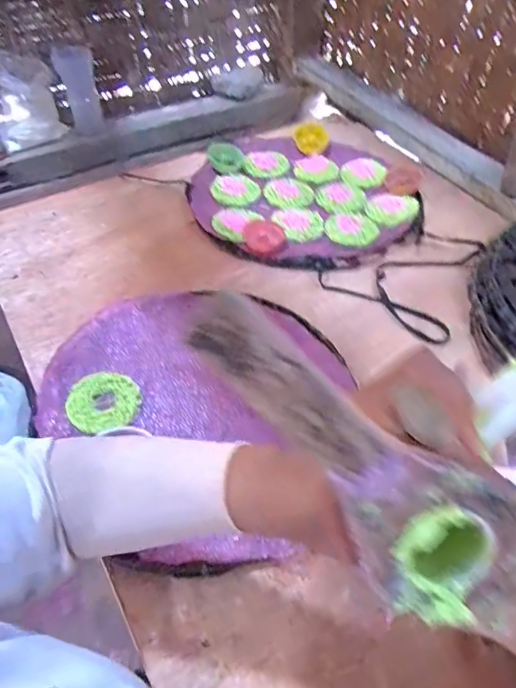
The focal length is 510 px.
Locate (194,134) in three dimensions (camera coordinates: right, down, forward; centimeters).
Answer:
(-16.7, -55.2, 134.9)

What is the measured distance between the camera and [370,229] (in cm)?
79.5

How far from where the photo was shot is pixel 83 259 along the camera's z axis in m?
0.738

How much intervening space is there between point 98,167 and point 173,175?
1.140ft

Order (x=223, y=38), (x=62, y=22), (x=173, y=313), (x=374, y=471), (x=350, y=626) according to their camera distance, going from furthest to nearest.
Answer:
1. (x=223, y=38)
2. (x=62, y=22)
3. (x=173, y=313)
4. (x=350, y=626)
5. (x=374, y=471)

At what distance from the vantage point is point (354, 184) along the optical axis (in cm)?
86.9

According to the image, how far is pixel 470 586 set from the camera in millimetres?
212

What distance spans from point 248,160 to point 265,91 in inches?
21.54

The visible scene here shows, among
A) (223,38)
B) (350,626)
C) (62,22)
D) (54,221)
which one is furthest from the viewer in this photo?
(223,38)

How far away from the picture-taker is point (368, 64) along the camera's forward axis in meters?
1.144

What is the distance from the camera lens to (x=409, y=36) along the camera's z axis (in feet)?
3.510

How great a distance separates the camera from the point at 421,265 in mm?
745

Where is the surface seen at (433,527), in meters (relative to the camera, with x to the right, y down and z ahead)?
(0.069, 0.072, 0.200)

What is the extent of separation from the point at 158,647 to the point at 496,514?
350 mm

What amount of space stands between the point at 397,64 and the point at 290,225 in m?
0.617

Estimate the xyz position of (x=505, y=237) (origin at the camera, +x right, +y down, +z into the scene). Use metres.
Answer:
(0.359, -0.156, 0.745)

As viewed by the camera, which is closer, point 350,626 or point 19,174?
point 350,626

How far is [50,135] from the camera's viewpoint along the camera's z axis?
1.195 meters

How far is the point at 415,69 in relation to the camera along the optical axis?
3.529ft

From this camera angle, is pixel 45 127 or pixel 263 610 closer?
pixel 263 610

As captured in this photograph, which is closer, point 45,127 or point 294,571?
point 294,571

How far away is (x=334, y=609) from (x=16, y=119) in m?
1.205

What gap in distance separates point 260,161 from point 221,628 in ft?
2.455
